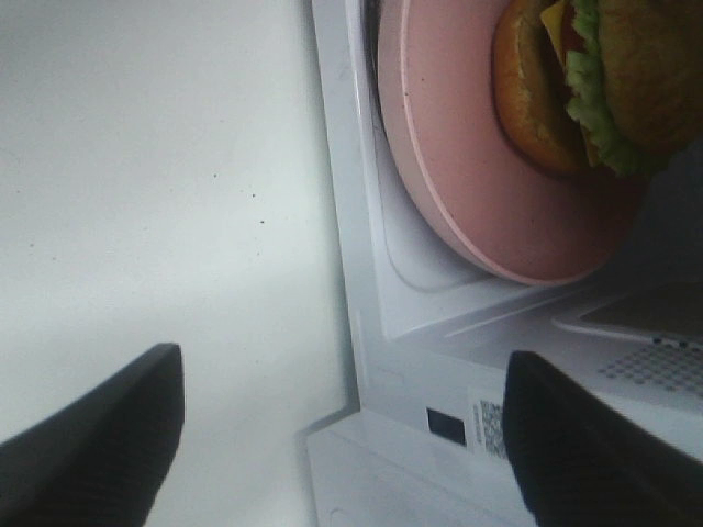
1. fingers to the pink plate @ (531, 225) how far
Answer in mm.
202
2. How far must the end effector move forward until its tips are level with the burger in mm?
147
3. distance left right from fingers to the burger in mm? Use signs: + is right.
110
